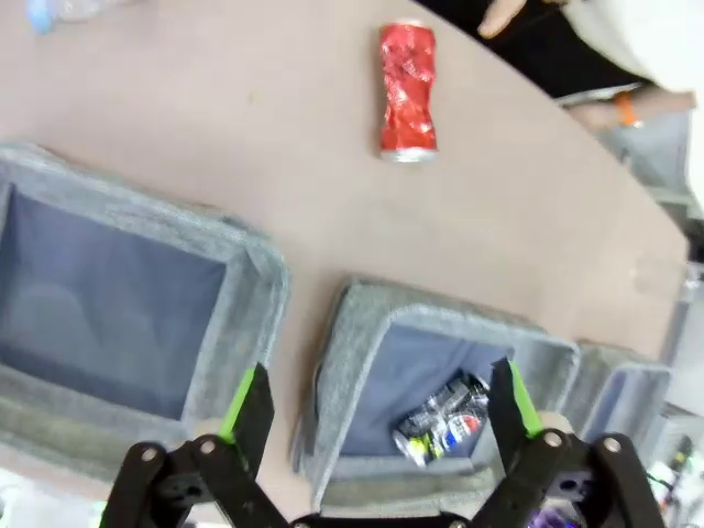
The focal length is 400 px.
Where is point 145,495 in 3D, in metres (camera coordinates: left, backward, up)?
(0.053, -0.080, -0.057)

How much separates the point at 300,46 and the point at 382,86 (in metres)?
0.085

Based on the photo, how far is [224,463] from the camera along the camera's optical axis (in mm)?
91

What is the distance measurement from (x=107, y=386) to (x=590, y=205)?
24.23 inches

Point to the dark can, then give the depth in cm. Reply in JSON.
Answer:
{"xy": [446, 420], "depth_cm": 40.2}

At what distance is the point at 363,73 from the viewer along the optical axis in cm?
34.0

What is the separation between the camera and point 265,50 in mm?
303

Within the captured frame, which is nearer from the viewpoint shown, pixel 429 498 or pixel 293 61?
pixel 293 61

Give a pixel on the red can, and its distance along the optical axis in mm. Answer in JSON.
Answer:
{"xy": [407, 90], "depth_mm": 318}

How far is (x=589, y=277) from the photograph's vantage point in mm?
514

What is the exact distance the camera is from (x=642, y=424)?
58.1 cm

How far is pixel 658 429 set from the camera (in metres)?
1.234

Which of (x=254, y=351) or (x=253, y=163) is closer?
(x=254, y=351)

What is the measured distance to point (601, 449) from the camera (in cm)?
8.4

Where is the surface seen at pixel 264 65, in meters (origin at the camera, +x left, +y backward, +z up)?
(0.080, -0.306, 0.176)

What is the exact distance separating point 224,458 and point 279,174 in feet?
0.897

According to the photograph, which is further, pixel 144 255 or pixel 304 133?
pixel 304 133

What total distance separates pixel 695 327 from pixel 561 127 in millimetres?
3187

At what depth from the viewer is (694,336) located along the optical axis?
235.3cm
